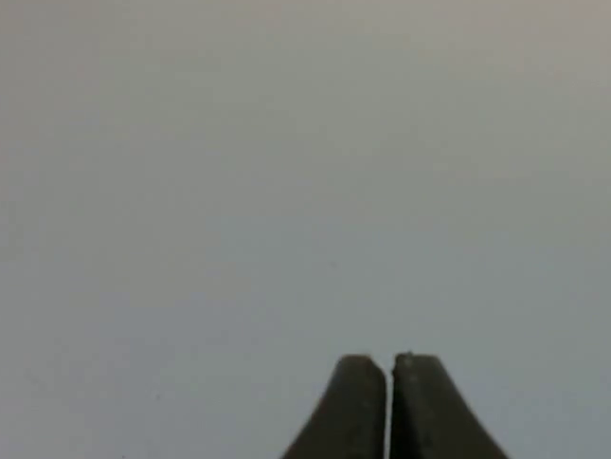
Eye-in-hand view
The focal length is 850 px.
(1) Which sits in front relative to the camera, the spot at pixel <199, 12> or the spot at pixel <374, 449>?
Solution: The spot at pixel <374, 449>.
(2) How much distance separates the camera from the spot at pixel <404, 160>, in metres?
Solution: 0.517 meters.
(3) How far is the spot at pixel <60, 24> from where the picture was taken, in metres?
Solution: 0.554 meters.
